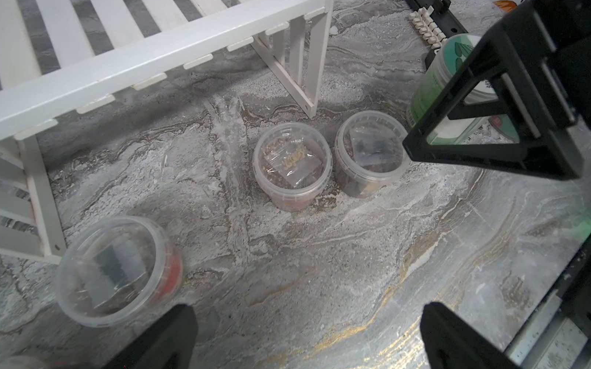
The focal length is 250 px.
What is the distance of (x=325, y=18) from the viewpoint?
8.09 inches

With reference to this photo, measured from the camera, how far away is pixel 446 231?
0.825 ft

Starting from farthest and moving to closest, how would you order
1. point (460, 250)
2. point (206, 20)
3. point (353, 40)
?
point (353, 40), point (460, 250), point (206, 20)

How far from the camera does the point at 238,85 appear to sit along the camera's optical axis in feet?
1.060

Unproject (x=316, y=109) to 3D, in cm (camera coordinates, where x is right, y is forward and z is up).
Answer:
(2.8, 31.0, 8.9)

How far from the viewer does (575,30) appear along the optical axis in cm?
9.7

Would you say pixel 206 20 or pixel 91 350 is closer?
pixel 206 20

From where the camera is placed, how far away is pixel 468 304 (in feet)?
0.739

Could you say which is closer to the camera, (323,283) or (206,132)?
(323,283)

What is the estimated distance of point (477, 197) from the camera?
0.876ft

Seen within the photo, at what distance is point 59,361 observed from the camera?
0.211m

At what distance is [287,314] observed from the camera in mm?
223

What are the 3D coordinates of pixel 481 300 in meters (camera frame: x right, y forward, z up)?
(0.176, 0.227, -0.103)

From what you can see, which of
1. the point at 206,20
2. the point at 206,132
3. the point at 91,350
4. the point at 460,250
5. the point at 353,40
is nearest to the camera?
the point at 206,20

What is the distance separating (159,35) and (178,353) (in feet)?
0.538

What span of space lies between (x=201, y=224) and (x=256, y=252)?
0.062 metres

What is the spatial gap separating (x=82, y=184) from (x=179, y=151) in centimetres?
9.7

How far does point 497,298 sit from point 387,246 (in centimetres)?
11.1

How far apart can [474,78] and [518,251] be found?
20.8 cm

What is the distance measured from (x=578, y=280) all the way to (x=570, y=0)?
266 millimetres

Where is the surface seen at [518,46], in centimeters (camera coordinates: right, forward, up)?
(10.6, 11.0, 6.2)

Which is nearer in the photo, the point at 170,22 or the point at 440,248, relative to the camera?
the point at 170,22

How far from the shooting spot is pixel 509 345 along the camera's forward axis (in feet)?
0.699
